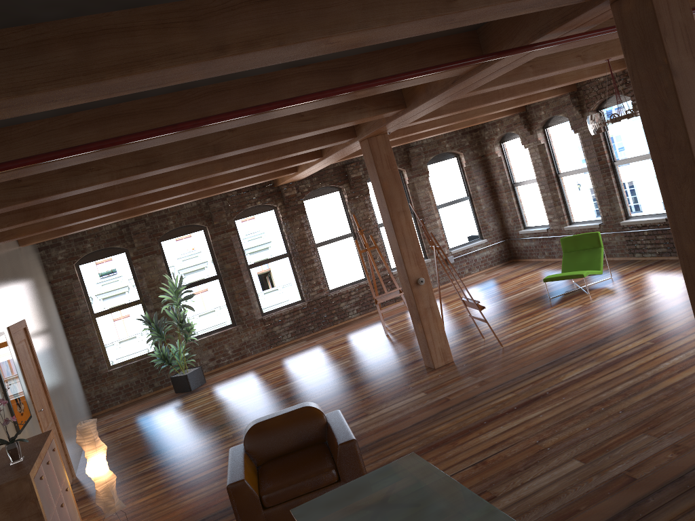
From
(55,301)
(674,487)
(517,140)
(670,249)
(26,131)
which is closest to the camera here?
(26,131)

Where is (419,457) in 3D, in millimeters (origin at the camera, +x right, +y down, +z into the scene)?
(493, 1536, 4104)

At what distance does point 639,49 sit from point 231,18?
2461 mm

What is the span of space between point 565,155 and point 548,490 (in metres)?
8.51

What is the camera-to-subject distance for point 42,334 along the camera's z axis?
8.50 m

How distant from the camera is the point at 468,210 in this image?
45.0ft

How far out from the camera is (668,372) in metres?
5.62

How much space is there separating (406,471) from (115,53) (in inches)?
121

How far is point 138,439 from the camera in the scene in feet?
28.0

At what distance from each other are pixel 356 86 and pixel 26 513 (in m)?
3.62

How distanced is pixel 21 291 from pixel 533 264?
952 cm

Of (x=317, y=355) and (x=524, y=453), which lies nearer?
(x=524, y=453)

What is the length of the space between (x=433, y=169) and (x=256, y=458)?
9.38m

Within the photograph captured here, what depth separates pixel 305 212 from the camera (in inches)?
483

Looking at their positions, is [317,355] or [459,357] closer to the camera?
[459,357]

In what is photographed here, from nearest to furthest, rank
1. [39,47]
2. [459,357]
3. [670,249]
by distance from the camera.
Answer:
[39,47] < [459,357] < [670,249]

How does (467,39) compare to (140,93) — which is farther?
(467,39)

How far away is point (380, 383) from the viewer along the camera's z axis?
7.81m

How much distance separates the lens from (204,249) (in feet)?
38.6

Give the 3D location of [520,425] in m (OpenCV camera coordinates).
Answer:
(1.57, 1.74, 5.44)

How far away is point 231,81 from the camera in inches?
161

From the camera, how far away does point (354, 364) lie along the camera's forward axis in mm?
9080

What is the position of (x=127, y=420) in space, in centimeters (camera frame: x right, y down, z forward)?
(-357, 305, 974)
